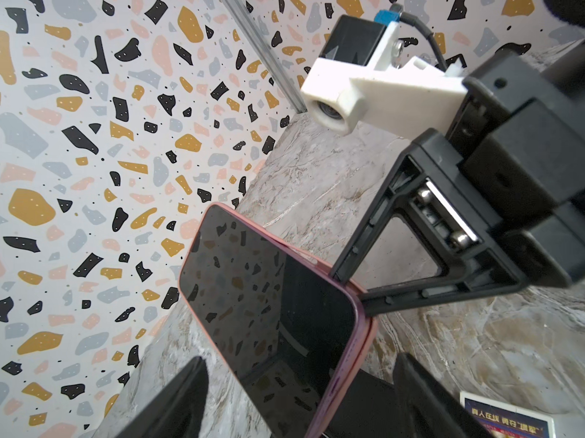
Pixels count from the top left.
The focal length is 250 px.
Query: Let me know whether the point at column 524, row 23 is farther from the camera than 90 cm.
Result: No
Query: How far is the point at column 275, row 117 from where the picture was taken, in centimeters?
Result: Around 79.9 cm
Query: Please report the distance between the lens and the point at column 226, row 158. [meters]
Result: Around 0.711 m
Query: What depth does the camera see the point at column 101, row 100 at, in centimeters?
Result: Around 52.9 cm
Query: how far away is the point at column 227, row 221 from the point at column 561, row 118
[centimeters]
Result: Around 17.2 cm
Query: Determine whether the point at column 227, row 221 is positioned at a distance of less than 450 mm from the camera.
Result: Yes
